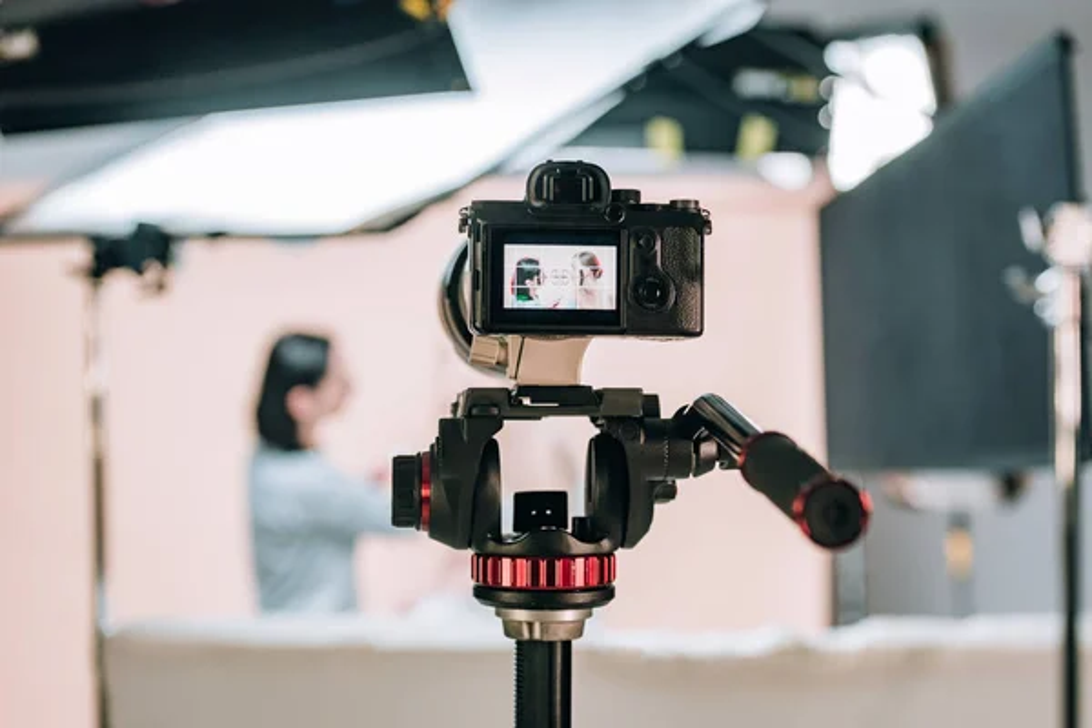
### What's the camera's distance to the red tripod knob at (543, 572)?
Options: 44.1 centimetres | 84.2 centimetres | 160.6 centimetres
84.2 centimetres

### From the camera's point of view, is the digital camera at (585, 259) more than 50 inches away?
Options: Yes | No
No

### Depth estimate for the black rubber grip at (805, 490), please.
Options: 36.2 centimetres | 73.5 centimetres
73.5 centimetres

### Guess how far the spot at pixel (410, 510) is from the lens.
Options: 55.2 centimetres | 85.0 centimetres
85.0 centimetres

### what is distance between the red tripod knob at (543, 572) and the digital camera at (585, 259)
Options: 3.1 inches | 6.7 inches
6.7 inches

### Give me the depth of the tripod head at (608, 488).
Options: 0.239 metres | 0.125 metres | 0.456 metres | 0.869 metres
0.869 metres

